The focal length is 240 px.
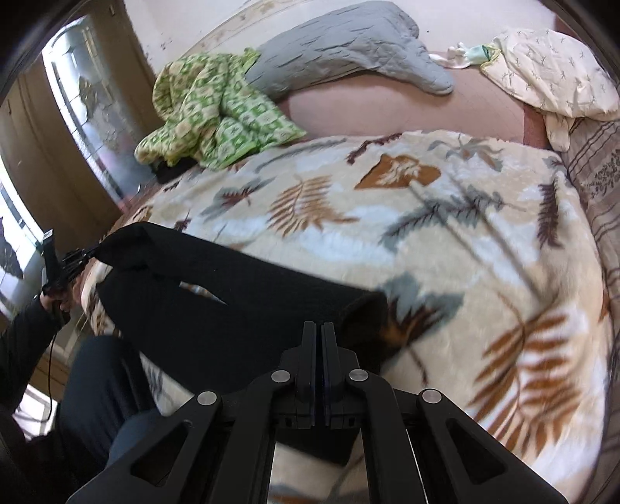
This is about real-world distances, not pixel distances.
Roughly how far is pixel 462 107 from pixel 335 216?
40.1 cm

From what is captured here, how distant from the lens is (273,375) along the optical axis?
0.076m

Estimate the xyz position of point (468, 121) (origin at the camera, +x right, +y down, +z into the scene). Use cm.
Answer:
(33.1, -31.5, 36.8)

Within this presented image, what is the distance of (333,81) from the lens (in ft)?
1.532

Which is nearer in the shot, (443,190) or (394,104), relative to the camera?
(443,190)

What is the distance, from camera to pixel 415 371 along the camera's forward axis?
0.164m

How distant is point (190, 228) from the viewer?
41.8 cm

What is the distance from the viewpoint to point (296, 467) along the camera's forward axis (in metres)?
0.138

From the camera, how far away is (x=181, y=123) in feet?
1.618

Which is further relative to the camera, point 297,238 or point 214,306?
point 297,238

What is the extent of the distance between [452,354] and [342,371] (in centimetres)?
13.4

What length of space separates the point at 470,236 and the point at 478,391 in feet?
0.540

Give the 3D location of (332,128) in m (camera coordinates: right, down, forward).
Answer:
(0.043, -0.359, 0.543)

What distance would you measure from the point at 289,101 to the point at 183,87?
33.7cm

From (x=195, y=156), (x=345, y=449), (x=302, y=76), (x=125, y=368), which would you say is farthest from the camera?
(x=195, y=156)

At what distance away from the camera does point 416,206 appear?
28.6 cm

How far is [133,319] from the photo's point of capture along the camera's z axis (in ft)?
0.910
